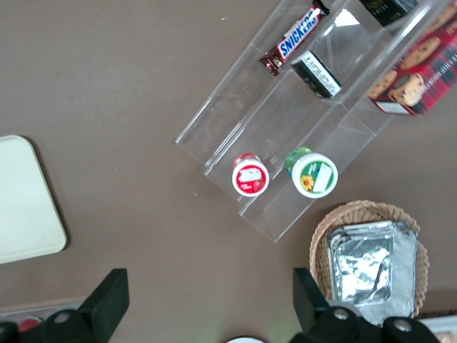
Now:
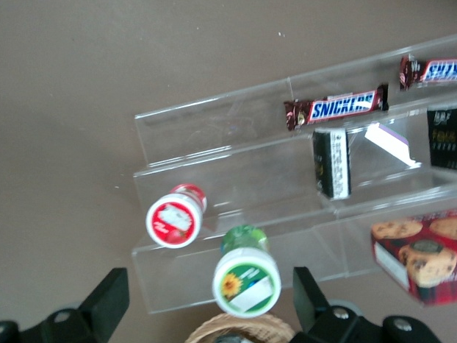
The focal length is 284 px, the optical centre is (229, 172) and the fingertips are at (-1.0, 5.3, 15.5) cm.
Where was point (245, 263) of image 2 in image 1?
[305, 165]
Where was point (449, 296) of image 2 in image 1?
[432, 99]
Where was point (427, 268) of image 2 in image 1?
[407, 93]
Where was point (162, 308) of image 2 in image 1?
[279, 234]
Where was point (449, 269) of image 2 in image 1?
[420, 84]
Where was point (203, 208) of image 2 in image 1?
[260, 161]
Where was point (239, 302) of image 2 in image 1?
[318, 188]
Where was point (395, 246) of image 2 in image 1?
[386, 95]
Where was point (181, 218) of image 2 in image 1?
[253, 173]
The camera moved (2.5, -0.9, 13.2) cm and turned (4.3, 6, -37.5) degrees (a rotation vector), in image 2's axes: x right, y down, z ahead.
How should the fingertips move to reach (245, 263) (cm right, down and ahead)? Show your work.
Same point in image 1: (305, 165)
Lens distortion: small
Without the rotation = (305, 165) rotated by (-4.3, -6, 37.5) degrees = (258, 223)
Disparity in y = 223 - 263 = -40 px
Pixels from centre = 223 - 172 = 51 px
Depth = (focal length * move down - pixels from centre * move ahead) / disparity = (284 * (-0.9) - 51 * 13.2) / (-40) = (-255.6 - 673.2) / (-40) = -928.8 / (-40) = 23.2 cm
Right of the camera = (x - centre x) * depth / focal length = (245 - 229) * 23.2 / 284 = 1.3 cm
Down from the camera = (y - centre y) * depth / focal length = (263 - 172) * 23.2 / 284 = 7.4 cm
From the fingertips = (right, down, depth) - fingertips = (1.3, 7.4, 23.2) - (-1.0, 5.3, 15.5) = (2.3, 2.1, 7.7) cm
Would closing now pinch that exact spot? no
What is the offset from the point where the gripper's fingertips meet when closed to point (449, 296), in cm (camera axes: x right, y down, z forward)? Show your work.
Same point in image 1: (432, 99)
Lens distortion: small
Without the rotation = (432, 99) rotated by (-4.3, -6, 37.5) degrees = (388, 244)
Disparity in x = 388 - 449 = -61 px
Pixels from centre = 388 - 229 = 159 px
Depth = (focal length * move right - pixels from centre * move ahead) / disparity = (284 * 2.5 - 159 * 13.2) / (-61) = (710 - 2098.8) / (-61) = -1388.8 / (-61) = 22.8 cm
Right of the camera ≈ 17.8 cm
Down from the camera ≈ 10.1 cm
From the fingertips = (right, down, depth) - fingertips = (17.8, 10.1, 22.8) - (-1.0, 5.3, 15.5) = (18.8, 4.8, 7.3) cm
Would closing now pinch that exact spot? no
